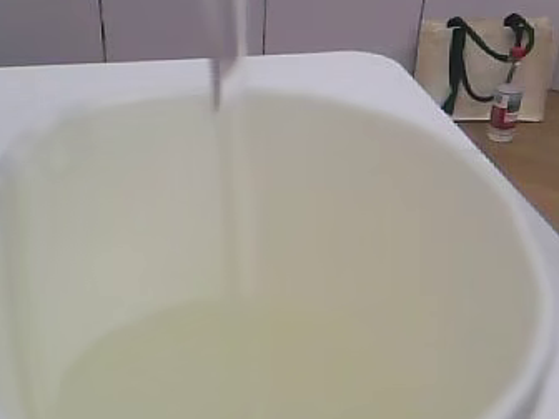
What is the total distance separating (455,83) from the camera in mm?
2266

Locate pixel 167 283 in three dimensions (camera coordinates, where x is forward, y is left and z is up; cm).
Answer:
(12.8, 1.8, -1.2)

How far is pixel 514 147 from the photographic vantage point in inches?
84.01

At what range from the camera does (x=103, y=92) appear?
0.440 meters

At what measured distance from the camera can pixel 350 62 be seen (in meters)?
0.491

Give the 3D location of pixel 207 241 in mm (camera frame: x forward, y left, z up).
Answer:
(127, 11, -5)

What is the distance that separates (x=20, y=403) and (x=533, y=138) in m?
2.184

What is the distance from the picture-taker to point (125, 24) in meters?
2.018

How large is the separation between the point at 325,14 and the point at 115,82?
1.744m

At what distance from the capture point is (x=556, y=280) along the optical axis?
304 millimetres

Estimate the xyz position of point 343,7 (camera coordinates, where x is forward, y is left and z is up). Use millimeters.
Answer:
(2138, -161, 516)

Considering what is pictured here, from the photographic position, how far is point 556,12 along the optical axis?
229.7 centimetres

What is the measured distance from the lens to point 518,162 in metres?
2.060

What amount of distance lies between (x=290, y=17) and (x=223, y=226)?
204.6 centimetres

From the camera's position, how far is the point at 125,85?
450 millimetres
